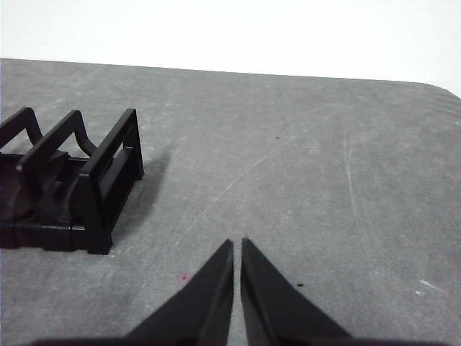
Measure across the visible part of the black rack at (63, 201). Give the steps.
Real span ≈ 13.0 cm
Edge pixels: (70, 250), (72, 110)
Apparent span = sqrt((72 - 70)^2 + (250 - 110)^2) = 140 px
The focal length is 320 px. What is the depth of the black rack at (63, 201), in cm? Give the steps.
Distance = focal length * real span / apparent span = 320 * 13.0 / 140 = 29.7 cm
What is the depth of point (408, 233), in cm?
30.7
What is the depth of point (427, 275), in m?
0.27
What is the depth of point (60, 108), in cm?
49.5
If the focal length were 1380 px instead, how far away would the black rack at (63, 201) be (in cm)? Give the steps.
Distance = focal length * real span / apparent span = 1380 * 13.0 / 140 = 128.1 cm
